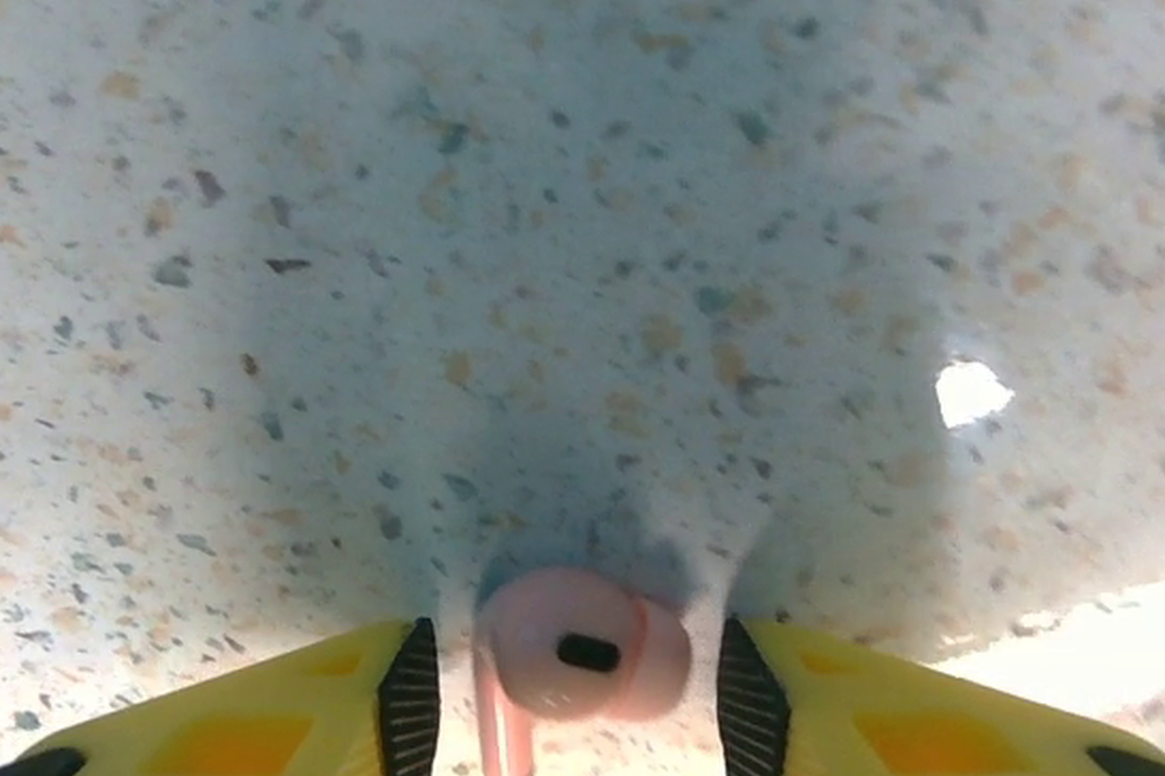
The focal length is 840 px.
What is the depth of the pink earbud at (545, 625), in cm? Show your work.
Actual size ≈ 1.5 cm
Edges: (521, 577), (590, 714)
Size in pixels = √((590 - 521)² + (714 - 577)²) = 153 px
Distance from the camera = focal length × actual size / size in pixels = 840 × 1.5 / 153 = 8.2 cm
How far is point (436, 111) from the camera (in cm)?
7.4
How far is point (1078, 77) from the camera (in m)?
0.067
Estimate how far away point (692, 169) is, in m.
0.073
